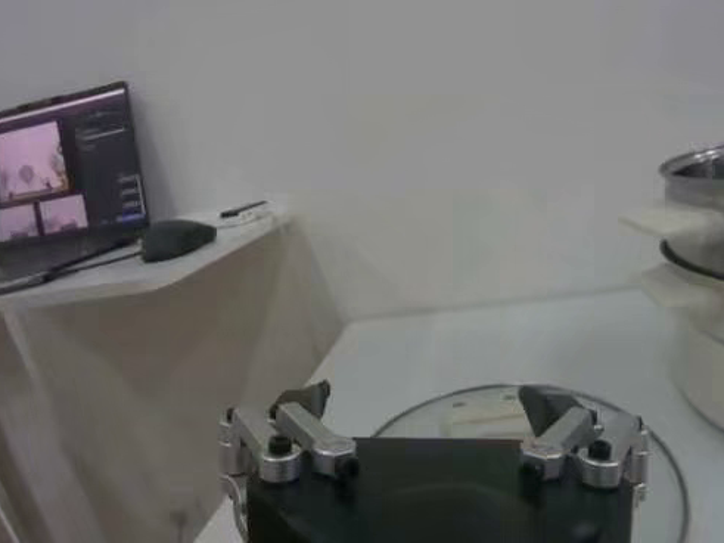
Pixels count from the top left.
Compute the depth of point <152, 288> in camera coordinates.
I'd estimate 20.4 inches.
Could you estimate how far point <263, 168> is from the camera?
Point <263, 168> sits about 32.0 inches away.
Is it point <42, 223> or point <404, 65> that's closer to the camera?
It's point <404, 65>.
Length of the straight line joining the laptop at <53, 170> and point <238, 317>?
About 15.9 inches, straight-line.
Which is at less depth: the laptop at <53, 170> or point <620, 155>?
Point <620, 155>, it seems.
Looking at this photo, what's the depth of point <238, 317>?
I'd estimate 36.0 inches.
